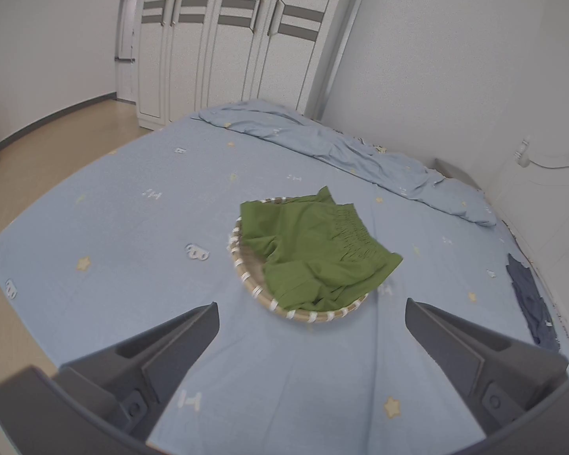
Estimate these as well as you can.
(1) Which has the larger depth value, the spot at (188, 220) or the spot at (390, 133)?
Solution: Probably the spot at (390, 133).
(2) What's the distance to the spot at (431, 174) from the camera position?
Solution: Depth: 34.3 inches.
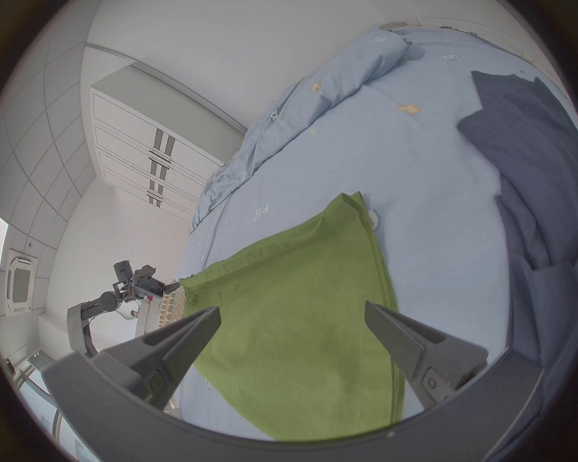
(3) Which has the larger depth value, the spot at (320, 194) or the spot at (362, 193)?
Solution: Probably the spot at (320, 194).
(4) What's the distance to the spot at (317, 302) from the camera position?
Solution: Depth: 6.2 inches.
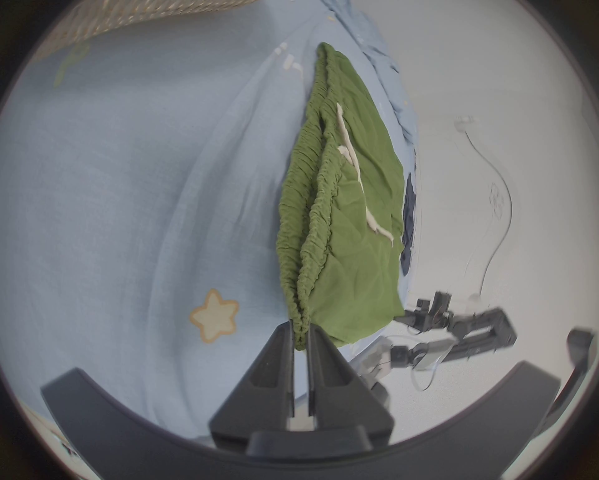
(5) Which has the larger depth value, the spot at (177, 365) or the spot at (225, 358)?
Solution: Probably the spot at (225, 358).
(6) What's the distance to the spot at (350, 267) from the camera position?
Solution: Depth: 5.5 inches.
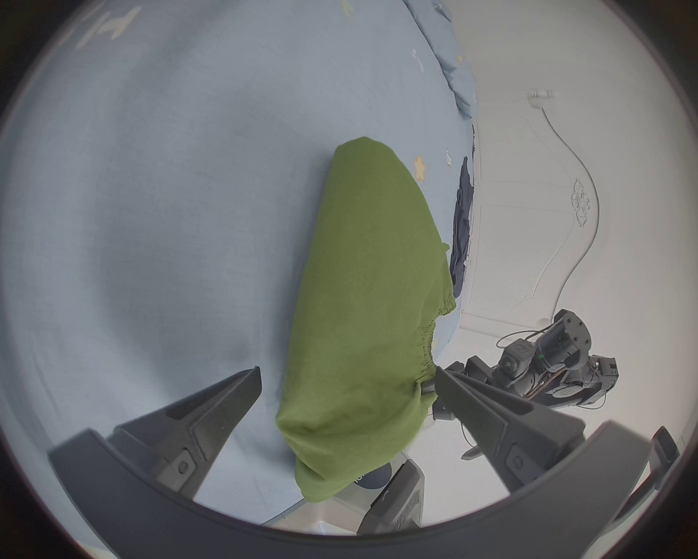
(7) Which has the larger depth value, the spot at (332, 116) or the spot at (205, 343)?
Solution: Probably the spot at (332, 116).
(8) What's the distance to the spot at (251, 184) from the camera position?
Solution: Depth: 3.1 inches.
